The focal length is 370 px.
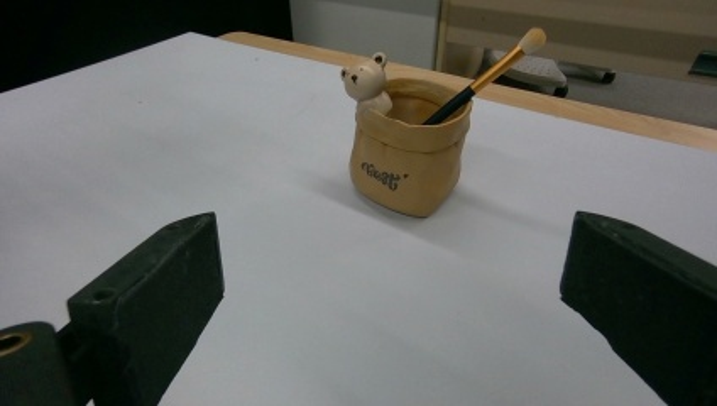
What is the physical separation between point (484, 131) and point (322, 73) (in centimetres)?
23.4

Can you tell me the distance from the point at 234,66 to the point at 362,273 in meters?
0.405

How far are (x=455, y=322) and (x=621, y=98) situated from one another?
6.445 feet

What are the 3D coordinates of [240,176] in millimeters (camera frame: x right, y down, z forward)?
(-101, -22, 317)

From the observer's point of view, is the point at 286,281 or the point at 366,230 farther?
the point at 366,230

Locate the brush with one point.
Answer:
(491,71)

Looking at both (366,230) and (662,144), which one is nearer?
(366,230)

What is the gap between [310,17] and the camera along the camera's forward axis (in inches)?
66.40

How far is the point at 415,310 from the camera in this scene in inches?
8.37

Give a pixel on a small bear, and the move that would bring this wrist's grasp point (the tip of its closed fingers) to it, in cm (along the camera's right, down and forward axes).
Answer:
[366,82], offset (-0.4, -8.2, 11.6)

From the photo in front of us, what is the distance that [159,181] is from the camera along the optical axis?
31.5cm

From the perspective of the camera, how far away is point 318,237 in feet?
0.849

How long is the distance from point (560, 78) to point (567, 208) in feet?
5.559

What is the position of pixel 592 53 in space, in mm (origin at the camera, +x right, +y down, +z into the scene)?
(785, -499, 1219)

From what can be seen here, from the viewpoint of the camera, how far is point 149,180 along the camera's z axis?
0.316 metres

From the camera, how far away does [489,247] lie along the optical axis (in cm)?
24.7

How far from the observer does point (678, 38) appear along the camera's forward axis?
1073 millimetres

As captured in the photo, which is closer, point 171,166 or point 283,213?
point 283,213

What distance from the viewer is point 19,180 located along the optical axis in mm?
322

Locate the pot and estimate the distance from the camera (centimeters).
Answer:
(408, 156), 23.8 centimeters
